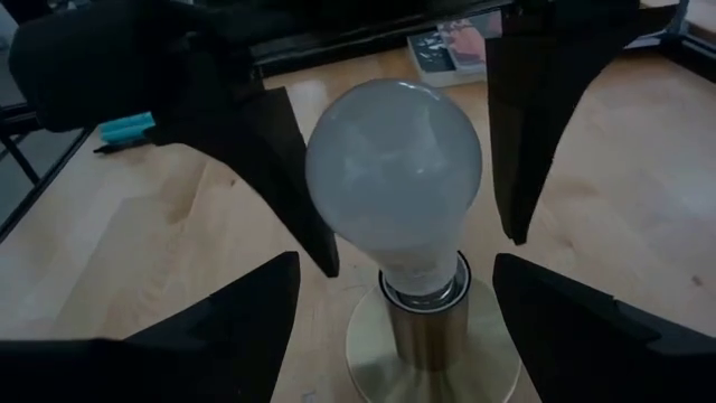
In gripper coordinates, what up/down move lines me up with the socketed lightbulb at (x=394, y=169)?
Up: 2.7 cm.

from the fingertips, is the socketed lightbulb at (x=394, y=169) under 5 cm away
Yep.

